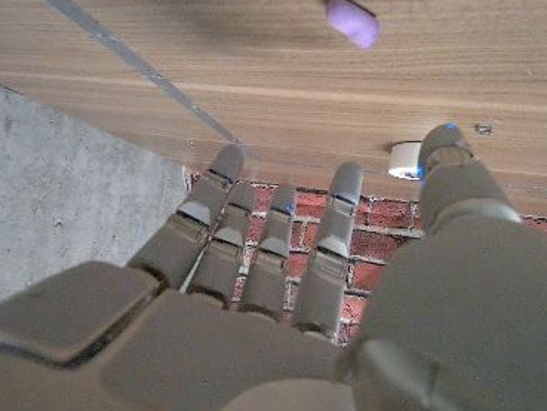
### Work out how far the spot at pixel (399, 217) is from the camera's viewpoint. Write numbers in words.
seventy-four centimetres

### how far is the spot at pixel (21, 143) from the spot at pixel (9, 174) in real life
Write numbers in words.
four centimetres

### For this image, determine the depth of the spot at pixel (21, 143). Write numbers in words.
forty-one centimetres

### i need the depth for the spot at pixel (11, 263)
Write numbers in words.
forty-one centimetres

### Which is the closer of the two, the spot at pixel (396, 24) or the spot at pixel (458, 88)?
the spot at pixel (396, 24)

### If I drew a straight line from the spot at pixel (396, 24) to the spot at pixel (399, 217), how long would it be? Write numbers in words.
sixty-three centimetres

